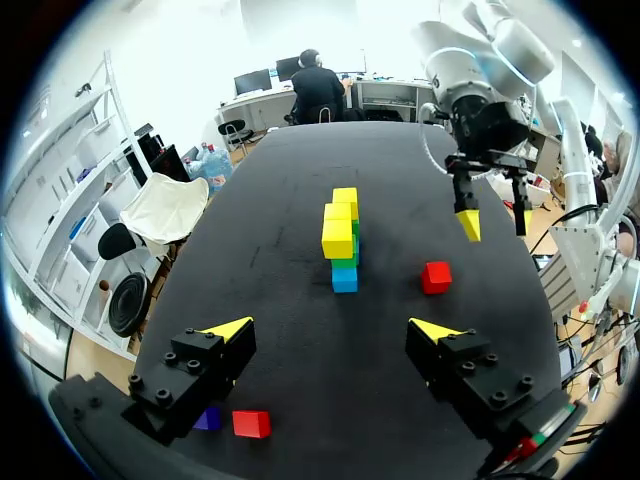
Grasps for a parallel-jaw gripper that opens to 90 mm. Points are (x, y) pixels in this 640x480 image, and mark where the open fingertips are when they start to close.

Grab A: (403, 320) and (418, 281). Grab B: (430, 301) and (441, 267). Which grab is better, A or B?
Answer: B

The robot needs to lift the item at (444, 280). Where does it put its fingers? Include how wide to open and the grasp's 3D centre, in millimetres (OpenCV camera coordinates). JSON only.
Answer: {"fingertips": [[410, 288], [454, 276]], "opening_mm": 71, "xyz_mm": [140, 50, 255]}

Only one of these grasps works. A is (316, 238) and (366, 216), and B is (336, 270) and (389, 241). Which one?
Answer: A

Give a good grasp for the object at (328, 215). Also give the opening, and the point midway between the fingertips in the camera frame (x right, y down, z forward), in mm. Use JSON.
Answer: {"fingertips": [[318, 230], [362, 230]], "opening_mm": 54, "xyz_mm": [13, -18, 261]}

